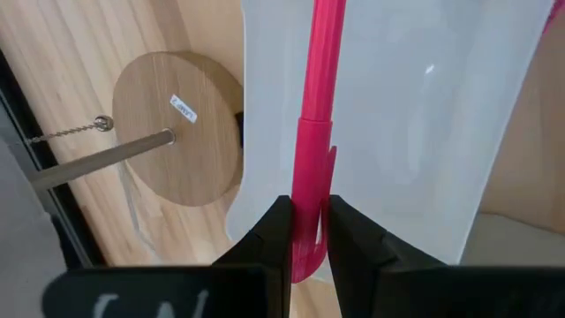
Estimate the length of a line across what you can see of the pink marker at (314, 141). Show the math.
Physical span ~ 1.1 cm
Opposite edges: (296, 140), (329, 142)
Span in pixels = sqrt((329 - 296)**2 + (142 - 140)**2) = 33 px
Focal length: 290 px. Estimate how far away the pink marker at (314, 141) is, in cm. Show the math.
Distance from the camera = focal length * physical span / span in pixels = 290 * 1.1 / 33 = 9.7 cm
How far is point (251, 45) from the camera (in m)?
0.21
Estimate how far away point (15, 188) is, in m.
0.10
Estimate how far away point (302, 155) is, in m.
0.10
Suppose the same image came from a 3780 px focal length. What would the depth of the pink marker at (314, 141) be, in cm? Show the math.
Distance from the camera = focal length * physical span / span in pixels = 3780 * 1.1 / 33 = 126.0 cm
